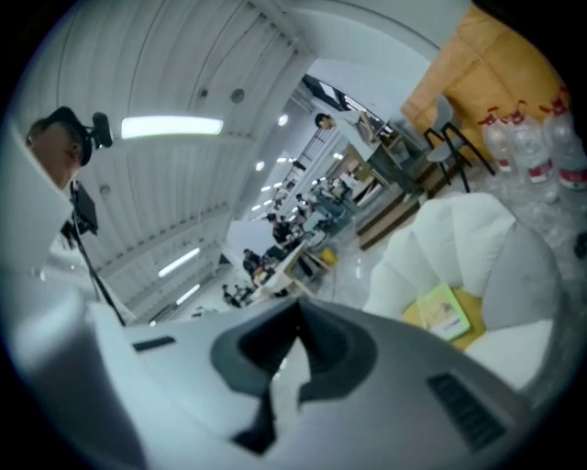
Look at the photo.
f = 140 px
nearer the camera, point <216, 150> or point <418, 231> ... Point <418, 231>
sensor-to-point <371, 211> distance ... 6.6 feet
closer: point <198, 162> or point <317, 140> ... Point <198, 162>
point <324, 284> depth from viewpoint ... 6.8 feet
